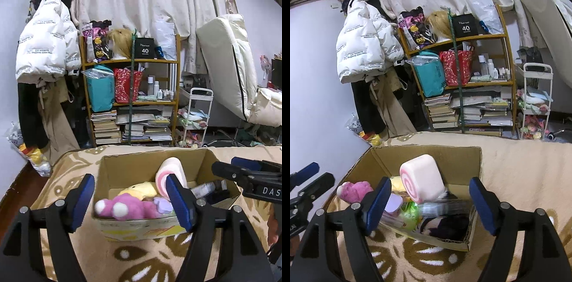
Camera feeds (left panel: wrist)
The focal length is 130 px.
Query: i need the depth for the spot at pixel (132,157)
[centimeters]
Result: 27 centimeters.
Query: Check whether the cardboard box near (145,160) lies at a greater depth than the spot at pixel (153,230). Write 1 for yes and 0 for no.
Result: 1
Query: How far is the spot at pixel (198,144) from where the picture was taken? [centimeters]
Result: 110 centimeters.
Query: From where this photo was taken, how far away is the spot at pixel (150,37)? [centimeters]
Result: 80 centimeters.
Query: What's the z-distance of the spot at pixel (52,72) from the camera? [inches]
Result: 19 inches.
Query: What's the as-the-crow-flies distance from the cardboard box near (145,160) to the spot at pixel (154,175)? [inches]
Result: 2 inches.
